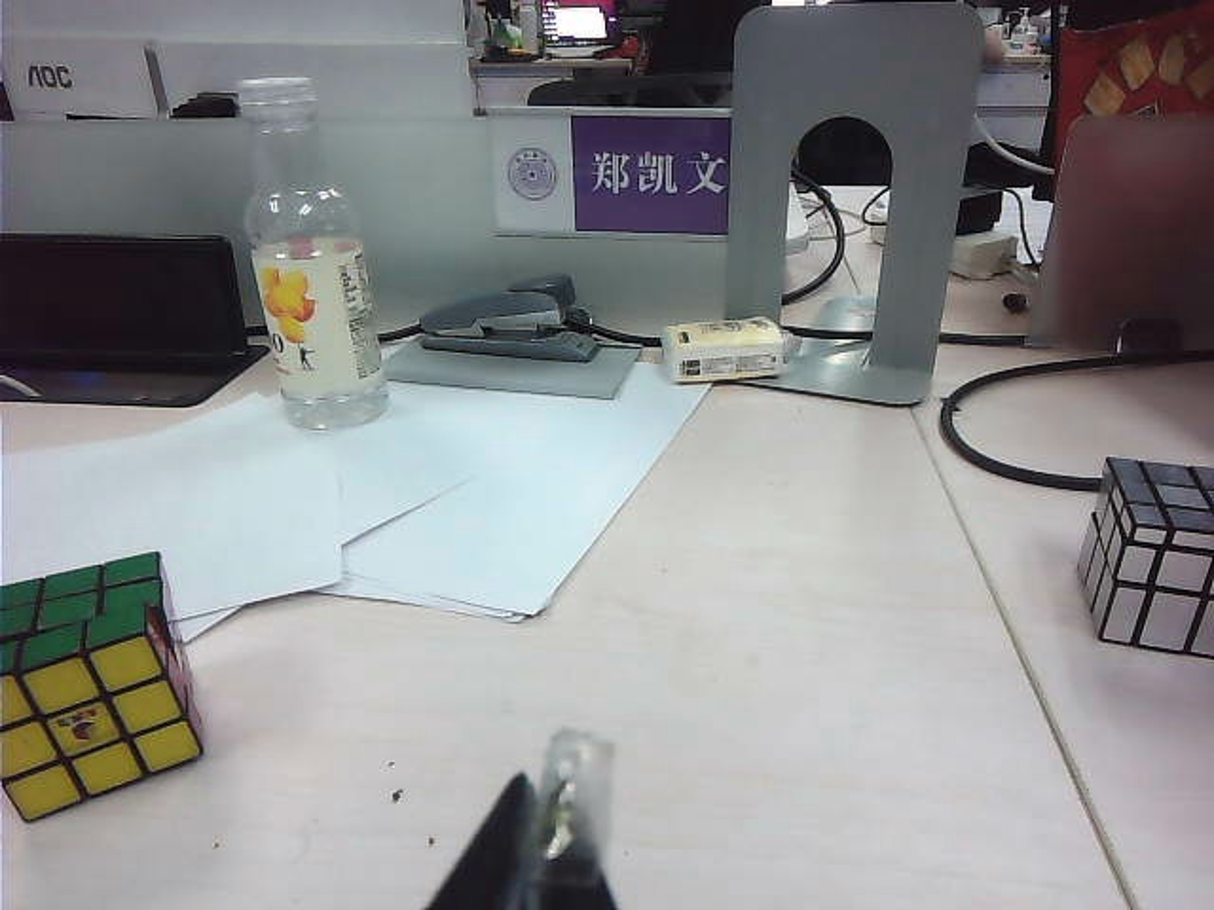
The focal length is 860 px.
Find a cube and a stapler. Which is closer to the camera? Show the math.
Cube: pixel (99, 715), depth ≈ 27.9 cm
Stapler: pixel (520, 321), depth ≈ 64.0 cm
Comparison: 27.9 < 64.0
Closer to the camera: cube
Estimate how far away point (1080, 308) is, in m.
0.644
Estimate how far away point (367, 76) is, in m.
0.745
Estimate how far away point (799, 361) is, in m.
0.625
